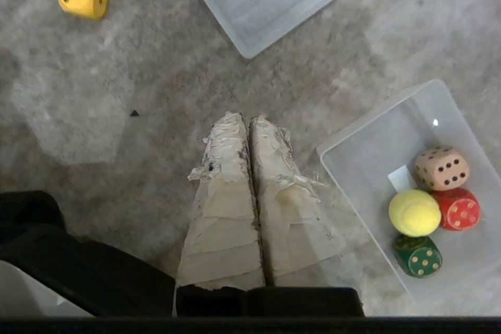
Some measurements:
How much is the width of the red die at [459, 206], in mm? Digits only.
48
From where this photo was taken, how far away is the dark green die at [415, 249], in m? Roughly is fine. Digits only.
0.47
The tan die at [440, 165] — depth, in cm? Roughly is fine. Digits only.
45
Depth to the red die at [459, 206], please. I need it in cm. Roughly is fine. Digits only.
45
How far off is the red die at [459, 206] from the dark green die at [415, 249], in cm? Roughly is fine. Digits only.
8
